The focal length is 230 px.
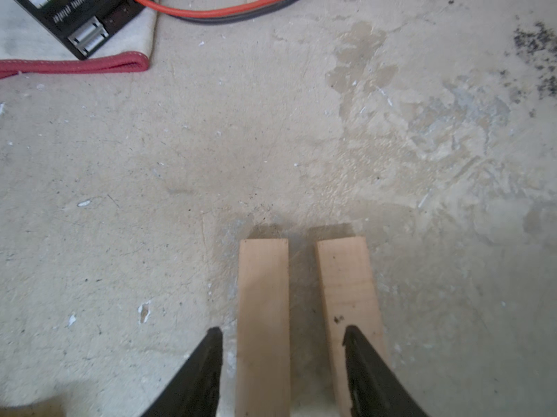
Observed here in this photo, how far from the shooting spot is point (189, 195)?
14.0 cm

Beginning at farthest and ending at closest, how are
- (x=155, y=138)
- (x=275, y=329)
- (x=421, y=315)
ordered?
(x=155, y=138), (x=421, y=315), (x=275, y=329)

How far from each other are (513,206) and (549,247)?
2.7 cm

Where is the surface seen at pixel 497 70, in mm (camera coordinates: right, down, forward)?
(148, -87, 156)

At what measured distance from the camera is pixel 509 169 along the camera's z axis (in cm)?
14.0

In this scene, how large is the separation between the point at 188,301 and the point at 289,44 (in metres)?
0.167

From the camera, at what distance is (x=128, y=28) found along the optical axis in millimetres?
158

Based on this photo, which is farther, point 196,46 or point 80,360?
point 196,46

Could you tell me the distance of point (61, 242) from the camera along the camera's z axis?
5.35 inches

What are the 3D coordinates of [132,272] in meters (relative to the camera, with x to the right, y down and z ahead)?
(-0.081, 0.033, 0.131)

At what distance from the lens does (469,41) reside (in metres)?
0.161

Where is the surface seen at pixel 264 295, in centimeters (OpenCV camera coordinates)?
(-0.7, 3.8, 10.8)

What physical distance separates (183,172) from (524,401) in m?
0.212

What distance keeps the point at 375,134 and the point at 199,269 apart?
0.130 metres

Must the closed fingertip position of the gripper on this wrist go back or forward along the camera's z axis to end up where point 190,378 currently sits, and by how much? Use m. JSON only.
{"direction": "back", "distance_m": 0.024}

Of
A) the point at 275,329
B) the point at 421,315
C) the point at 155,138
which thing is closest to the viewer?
the point at 275,329

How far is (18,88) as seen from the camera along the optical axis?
0.159 m

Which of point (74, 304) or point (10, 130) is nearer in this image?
point (74, 304)

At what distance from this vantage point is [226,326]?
124mm

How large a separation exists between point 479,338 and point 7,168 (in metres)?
0.285

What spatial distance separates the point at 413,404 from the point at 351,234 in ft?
0.270

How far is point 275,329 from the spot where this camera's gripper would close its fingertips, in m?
0.008

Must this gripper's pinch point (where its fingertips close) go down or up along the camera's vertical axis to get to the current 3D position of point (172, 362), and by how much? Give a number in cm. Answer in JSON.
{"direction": "down", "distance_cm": 2.4}

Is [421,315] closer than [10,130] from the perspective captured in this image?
Yes

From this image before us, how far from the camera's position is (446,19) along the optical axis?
16.6cm

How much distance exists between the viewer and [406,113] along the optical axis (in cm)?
15.0

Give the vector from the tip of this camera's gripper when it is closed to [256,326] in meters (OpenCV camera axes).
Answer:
(-0.010, -0.002, 0.009)
